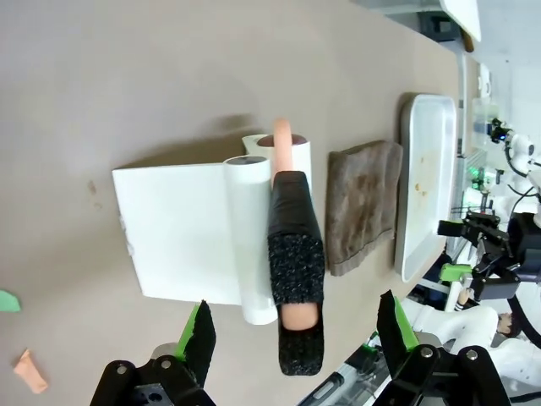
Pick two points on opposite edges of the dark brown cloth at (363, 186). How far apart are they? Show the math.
Physical size ≈ 16.5 cm
Edge pixels: (359, 264), (366, 144)
Size in pixels = sqrt((366 - 359)^2 + (264 - 144)^2) = 120 px
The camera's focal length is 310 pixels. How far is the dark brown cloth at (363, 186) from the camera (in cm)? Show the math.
Distance from the camera = focal length * physical size / size in pixels = 310 * 16.5 / 120 = 42.6 cm
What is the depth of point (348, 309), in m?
0.479
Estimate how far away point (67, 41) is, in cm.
14.9
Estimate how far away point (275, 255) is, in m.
0.112
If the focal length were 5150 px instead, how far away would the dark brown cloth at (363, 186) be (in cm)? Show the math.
Distance from the camera = focal length * physical size / size in pixels = 5150 * 16.5 / 120 = 708.1 cm
